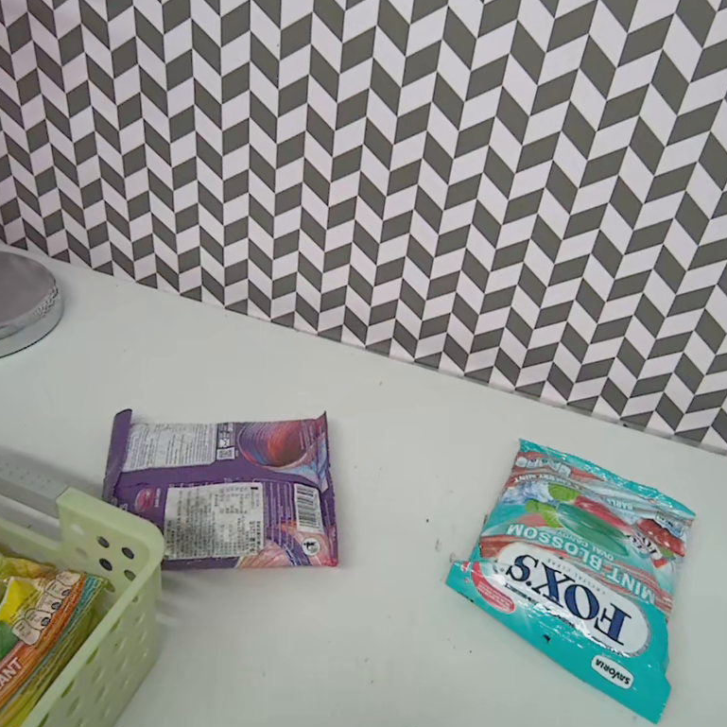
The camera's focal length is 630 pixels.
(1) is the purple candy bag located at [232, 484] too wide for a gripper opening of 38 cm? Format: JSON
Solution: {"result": false}
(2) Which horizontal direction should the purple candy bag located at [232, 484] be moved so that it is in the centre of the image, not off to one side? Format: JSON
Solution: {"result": "right"}
